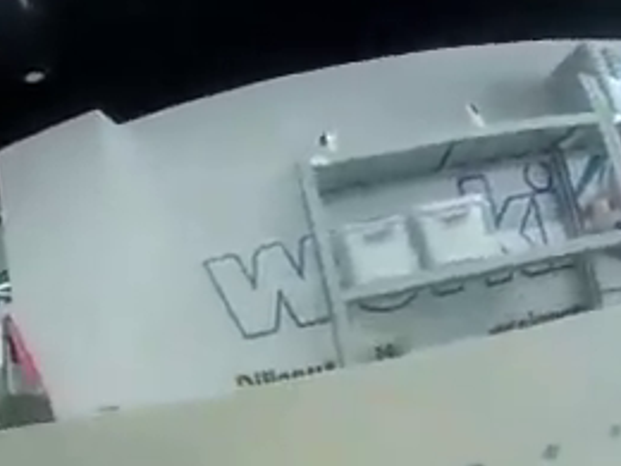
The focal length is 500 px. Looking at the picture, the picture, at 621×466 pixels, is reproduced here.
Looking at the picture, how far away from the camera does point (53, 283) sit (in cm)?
243.3

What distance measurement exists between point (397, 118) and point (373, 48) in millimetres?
475

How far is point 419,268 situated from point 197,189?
131.1 centimetres

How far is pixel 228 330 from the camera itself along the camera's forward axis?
257.6 centimetres

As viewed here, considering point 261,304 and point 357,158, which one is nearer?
point 357,158

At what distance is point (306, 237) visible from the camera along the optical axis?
266.7 centimetres

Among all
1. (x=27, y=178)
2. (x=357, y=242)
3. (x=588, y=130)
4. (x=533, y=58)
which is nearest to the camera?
(x=357, y=242)

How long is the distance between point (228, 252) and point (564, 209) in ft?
6.38

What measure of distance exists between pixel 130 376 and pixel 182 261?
677mm

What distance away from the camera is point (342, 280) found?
2.05 metres

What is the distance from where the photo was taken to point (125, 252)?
96.90 inches

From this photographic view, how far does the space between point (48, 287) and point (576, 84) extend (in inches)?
122.54

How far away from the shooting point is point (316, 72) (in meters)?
2.86

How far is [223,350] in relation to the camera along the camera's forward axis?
2558 mm

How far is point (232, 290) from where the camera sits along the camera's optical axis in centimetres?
262.0

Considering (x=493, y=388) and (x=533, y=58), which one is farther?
(x=533, y=58)

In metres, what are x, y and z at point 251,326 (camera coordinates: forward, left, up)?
(2.580, 0.301, -0.483)

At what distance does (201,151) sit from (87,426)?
9.040ft

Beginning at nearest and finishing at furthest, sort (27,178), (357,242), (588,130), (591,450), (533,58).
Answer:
(591,450), (357,242), (588,130), (27,178), (533,58)

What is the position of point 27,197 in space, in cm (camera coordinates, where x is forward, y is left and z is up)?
(255.5, 157.5, 26.3)

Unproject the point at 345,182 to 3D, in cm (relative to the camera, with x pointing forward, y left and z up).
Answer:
(244.4, -17.1, 24.4)

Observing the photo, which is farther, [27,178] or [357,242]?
[27,178]

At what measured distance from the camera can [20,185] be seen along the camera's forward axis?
8.441 ft
